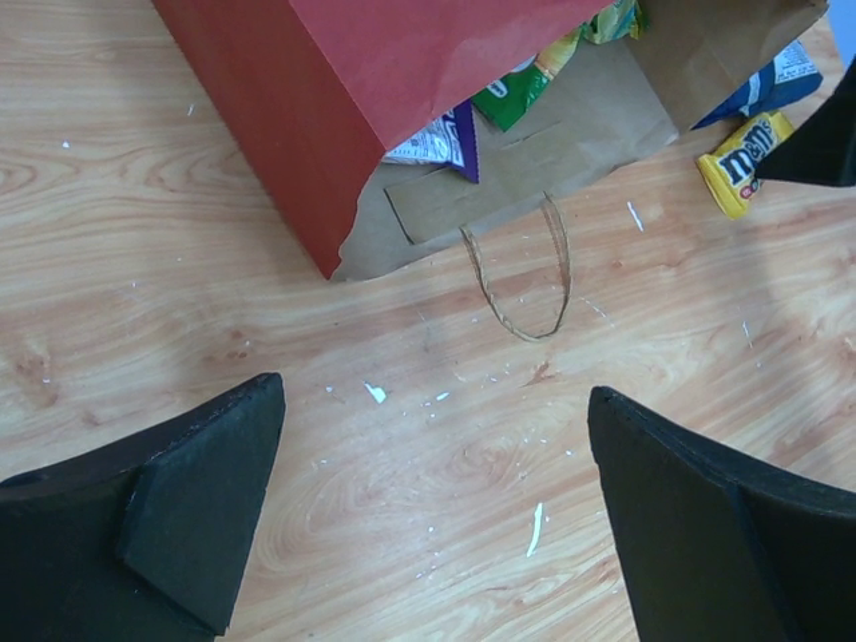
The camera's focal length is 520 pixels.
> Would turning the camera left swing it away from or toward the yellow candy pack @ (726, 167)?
away from
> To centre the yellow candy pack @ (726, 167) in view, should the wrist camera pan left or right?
right
